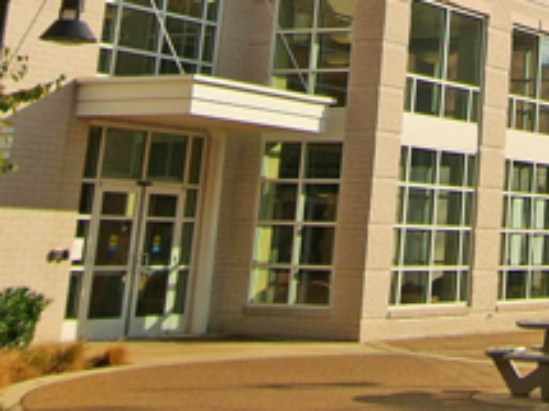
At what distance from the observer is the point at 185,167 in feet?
62.0

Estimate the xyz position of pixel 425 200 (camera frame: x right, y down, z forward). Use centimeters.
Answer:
(243, -7, 1913)

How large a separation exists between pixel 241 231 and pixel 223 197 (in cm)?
60

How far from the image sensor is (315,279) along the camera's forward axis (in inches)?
730

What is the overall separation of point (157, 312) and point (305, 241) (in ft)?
7.55

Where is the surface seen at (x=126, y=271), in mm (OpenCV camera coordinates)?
(-1876, 928, 18284)

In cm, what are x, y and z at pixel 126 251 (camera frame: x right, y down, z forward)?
(-188, 64, 1831)

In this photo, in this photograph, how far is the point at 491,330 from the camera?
19.9 m

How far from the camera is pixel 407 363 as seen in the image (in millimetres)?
15069

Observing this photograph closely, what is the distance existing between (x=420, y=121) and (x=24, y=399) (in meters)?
8.54

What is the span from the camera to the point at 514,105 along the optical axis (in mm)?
20825

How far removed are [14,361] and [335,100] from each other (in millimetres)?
6729

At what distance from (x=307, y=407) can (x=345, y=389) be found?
52.7 inches

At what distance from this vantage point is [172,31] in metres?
18.8

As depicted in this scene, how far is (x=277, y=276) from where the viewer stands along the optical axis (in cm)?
1882

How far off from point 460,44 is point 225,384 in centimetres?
881

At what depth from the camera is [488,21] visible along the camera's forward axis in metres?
20.1

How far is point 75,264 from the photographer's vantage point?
1774cm
